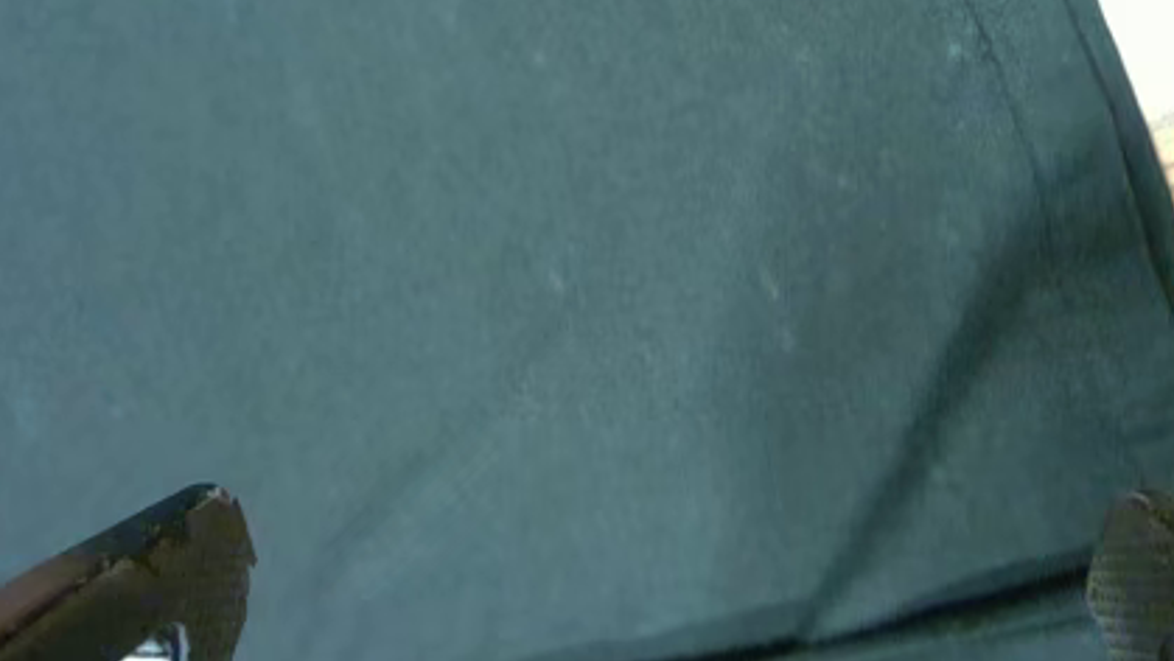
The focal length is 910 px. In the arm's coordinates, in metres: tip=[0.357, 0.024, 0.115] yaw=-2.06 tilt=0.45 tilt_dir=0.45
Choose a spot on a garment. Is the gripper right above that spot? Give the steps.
Garment: at (505, 180)
Spot straight below the gripper: (867, 272)
Error right in the image ≈ -0.097 m
Error up in the image ≈ 0.015 m
Image right, in the arm's axes = (cos(yaw), sin(yaw)) = (cos(-2.06), sin(-2.06)) = (-0.470, -0.883)
Image up, in the arm's axes = (-sin(yaw), cos(yaw)) = (0.883, -0.470)
Move = error right × image right + error up × image up = -0.097 × (-0.470, -0.883) + 0.015 × (0.883, -0.470) = (0.059, 0.079) m
New position = tip + move = (0.357, 0.024) + (0.059, 0.079) = (0.416, 0.103) m
Distance to move = √(0.059² + 0.079²) = 0.099 m
Lined up (within 0.02 m)? 0.099 ≥ 0.02, so no
